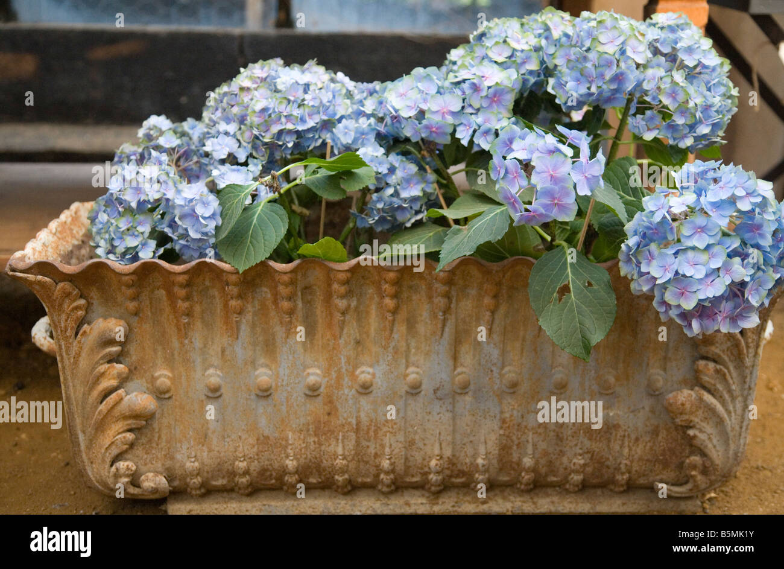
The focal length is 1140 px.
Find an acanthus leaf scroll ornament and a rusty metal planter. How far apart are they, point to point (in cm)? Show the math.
Acanthus leaf scroll ornament: pixel (97, 391), depth ≈ 111.0 cm
Rusty metal planter: pixel (363, 373), depth ≈ 111.7 cm
Gap in the image plane ≈ 25.9 cm
Depth gap = 111.7 - 111.0 = 0.7 cm
Distance = sqrt(gap in the image plane^2 + depth gap^2) = sqrt(25.9^2 + 0.7^2) = 25.9 cm
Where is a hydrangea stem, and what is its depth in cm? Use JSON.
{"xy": [608, 161], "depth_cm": 120.0}
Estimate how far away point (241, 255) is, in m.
1.07
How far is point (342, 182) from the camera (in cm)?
112.2
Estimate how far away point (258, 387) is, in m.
1.12
